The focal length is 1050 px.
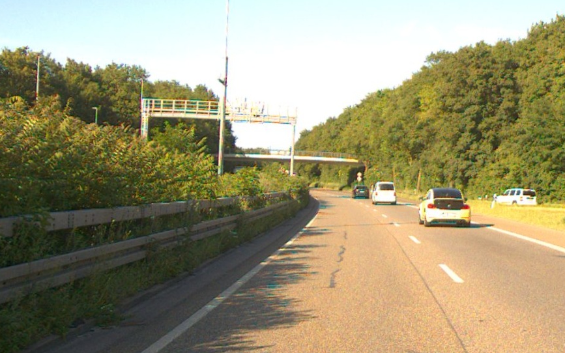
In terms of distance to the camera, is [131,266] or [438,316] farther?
[131,266]

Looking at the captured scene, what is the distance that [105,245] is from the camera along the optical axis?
47.5 ft

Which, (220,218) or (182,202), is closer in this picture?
(182,202)

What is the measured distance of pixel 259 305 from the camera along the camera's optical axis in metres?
13.8

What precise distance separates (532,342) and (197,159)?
18.8 m

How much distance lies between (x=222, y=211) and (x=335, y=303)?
13.0 meters

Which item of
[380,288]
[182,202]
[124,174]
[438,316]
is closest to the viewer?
[438,316]

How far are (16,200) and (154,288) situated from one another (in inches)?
197

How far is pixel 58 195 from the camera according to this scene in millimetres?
12836

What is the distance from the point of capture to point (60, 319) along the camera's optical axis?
10746 mm

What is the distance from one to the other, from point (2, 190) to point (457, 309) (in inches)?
228

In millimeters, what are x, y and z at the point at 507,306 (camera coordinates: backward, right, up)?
(-13549, 2945, -1624)

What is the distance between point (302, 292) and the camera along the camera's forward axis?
15349 mm

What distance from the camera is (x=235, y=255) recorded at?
910 inches

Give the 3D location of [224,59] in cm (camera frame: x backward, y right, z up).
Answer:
(-3487, -187, 363)

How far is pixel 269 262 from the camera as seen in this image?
69.7 feet

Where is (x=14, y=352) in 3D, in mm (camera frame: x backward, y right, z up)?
(-9209, -2244, -1418)

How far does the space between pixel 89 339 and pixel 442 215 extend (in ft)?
95.5

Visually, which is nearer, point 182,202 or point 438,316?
point 438,316

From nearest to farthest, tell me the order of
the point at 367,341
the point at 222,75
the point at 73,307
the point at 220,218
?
the point at 367,341
the point at 73,307
the point at 220,218
the point at 222,75

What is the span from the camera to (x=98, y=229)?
14.7m

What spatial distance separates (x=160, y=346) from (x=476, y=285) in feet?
24.8

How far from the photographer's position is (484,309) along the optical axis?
13290 millimetres
